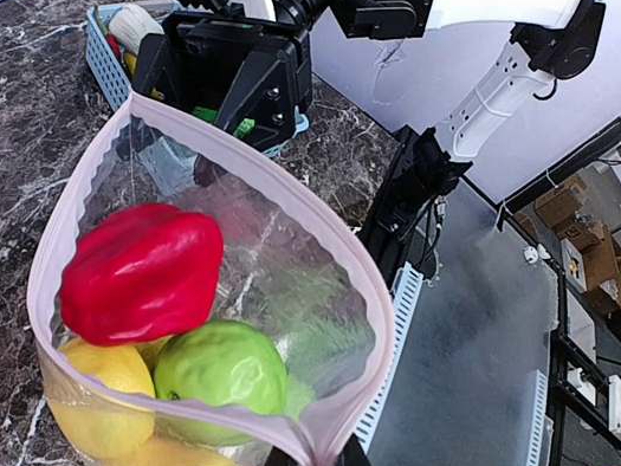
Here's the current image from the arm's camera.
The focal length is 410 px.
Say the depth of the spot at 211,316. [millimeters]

240 millimeters.

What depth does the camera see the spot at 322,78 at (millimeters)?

The depth is 822 millimeters.

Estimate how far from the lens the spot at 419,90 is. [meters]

About 0.768 meters.

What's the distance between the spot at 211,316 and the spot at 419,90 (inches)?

About 27.1 inches apart.

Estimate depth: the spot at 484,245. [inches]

30.2 inches.

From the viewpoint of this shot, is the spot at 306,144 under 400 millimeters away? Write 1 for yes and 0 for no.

0

